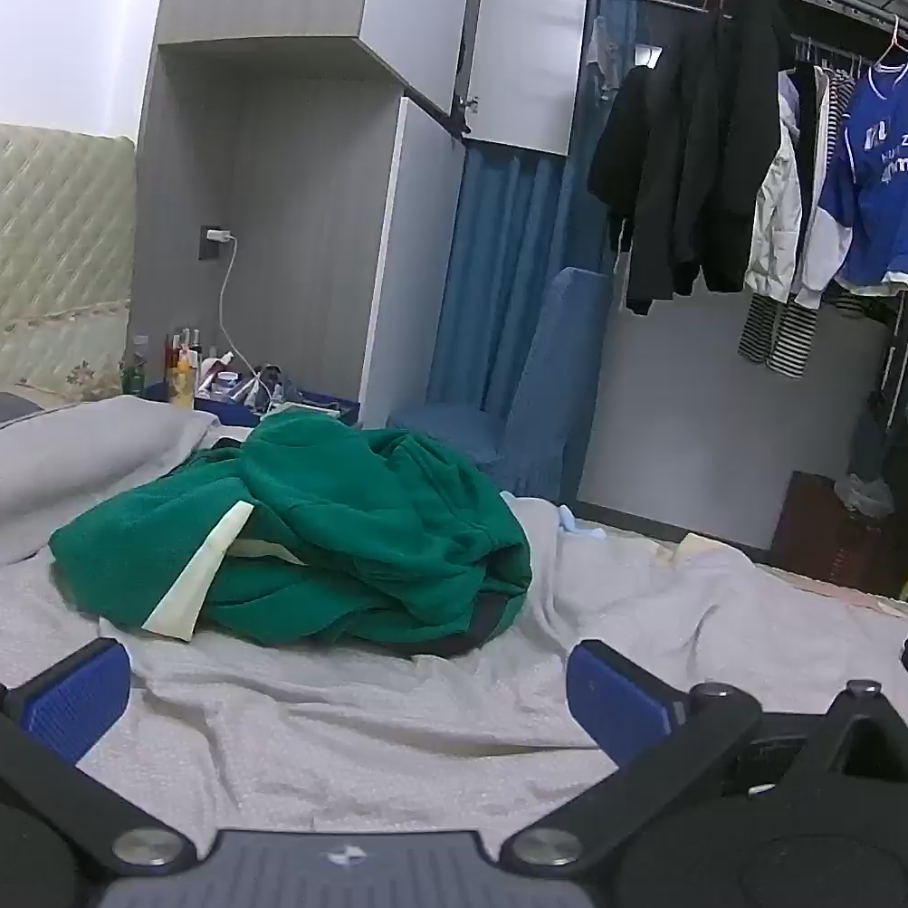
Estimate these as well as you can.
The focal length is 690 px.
[request] If someone blew on the sweatshirt at (886, 219) from the side facing away from the middle of the photo, which way would it drift in the image, right or left?
a) left
b) right
[reply] a
[request] Swinging the camera to the left, is the sweatshirt at (886, 219) lost from view later or earlier than the middle of the current shot?
a) earlier
b) later
[reply] a
